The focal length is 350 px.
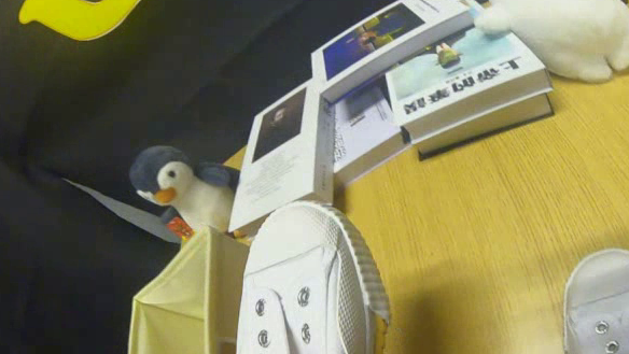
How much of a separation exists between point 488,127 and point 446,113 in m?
0.053

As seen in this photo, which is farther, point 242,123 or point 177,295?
point 242,123

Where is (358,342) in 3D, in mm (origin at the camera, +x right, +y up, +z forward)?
(16, -71, 119)

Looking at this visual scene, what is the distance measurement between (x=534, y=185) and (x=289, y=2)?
61.7 cm

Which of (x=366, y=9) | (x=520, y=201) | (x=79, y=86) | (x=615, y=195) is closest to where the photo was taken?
(x=615, y=195)

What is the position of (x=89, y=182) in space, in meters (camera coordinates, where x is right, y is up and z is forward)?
(-0.731, 0.022, 0.993)

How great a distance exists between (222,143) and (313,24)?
436 mm

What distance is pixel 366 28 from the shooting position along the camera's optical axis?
50.8cm

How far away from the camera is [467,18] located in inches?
14.65

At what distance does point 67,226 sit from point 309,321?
1056 millimetres

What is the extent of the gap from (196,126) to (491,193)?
30.26 inches

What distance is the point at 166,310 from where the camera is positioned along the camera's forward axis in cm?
40.0

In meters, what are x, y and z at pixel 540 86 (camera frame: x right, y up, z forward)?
(0.211, 0.114, 0.285)

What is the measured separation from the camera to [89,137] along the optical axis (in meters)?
0.869

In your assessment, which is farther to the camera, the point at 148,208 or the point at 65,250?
the point at 148,208

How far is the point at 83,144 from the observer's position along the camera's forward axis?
88.3 cm

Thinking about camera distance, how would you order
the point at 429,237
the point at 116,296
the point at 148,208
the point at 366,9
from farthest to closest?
the point at 148,208, the point at 116,296, the point at 366,9, the point at 429,237

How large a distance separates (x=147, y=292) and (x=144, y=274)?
0.737m

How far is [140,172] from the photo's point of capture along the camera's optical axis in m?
0.513

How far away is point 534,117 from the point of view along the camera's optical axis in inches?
12.55

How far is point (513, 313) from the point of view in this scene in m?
0.235

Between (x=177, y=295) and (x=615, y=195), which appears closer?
(x=615, y=195)

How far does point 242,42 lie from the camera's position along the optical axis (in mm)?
725
